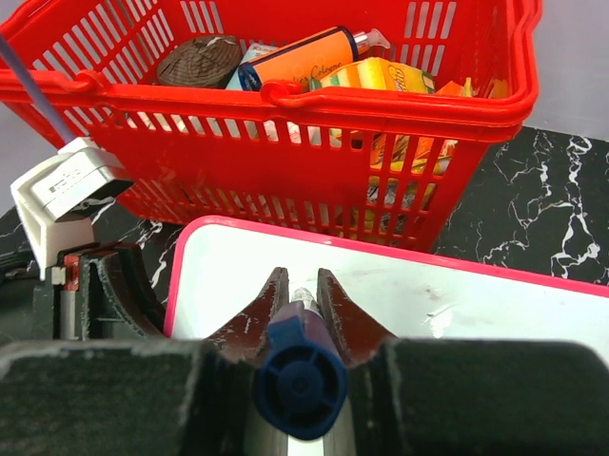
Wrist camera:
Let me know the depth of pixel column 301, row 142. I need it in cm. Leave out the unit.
28.3
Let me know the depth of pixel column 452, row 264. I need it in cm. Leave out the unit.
21.4
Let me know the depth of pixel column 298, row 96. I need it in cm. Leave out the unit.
22.9
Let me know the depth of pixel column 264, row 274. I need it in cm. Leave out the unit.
23.9
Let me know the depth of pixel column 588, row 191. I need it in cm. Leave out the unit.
45.0
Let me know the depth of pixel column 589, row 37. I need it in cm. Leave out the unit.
41.4
